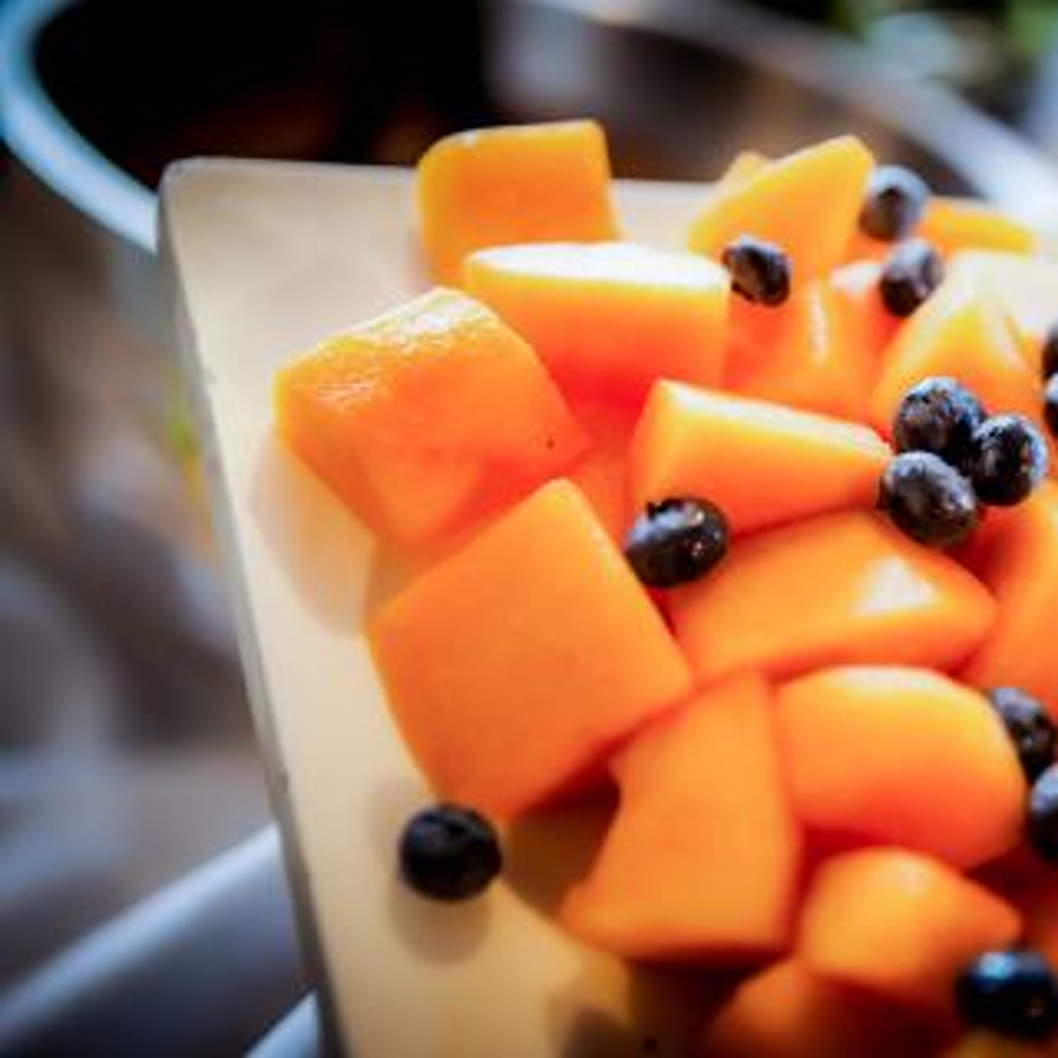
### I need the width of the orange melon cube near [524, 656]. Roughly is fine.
3 cm

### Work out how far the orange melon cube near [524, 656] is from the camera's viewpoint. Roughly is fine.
29 cm

